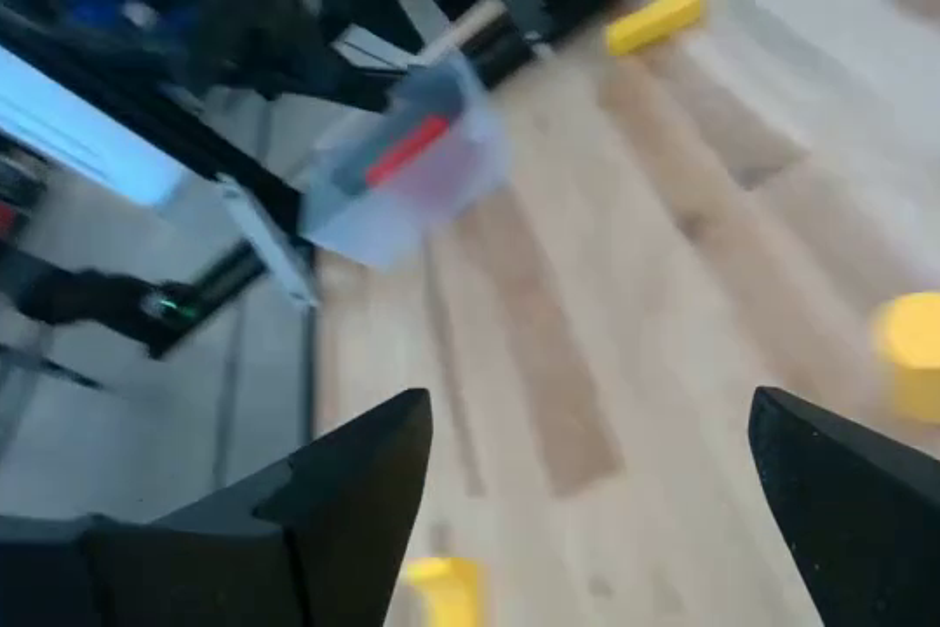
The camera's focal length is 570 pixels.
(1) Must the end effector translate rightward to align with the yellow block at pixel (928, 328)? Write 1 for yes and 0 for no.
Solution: 1
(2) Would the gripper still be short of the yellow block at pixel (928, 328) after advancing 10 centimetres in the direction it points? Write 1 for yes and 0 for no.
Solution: 0
